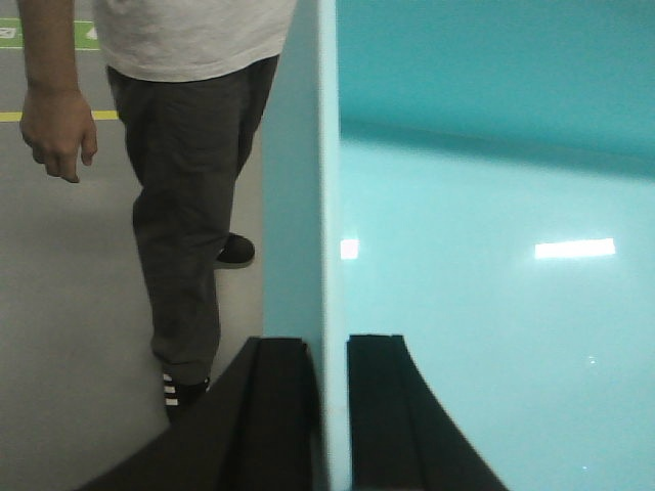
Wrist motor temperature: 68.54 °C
- Between the blue bin @ (481, 266) and the surface at (543, 100), how far is it, in inches?
- about 3.5 inches
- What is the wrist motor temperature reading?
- 68.54 °C
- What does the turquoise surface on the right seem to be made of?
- It seems to be made of smooth, shiny plastic.
- I'd like the distance from the camera to the surface at (440, 190). Answer in inches.
- about 9.8 inches
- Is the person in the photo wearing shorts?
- No, the person is wearing long dark trousers.
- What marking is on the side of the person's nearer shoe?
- White stripes
- What's the spatial distance between the surface at (592, 138) and the surface at (365, 162), in inches?
- about 4.9 inches
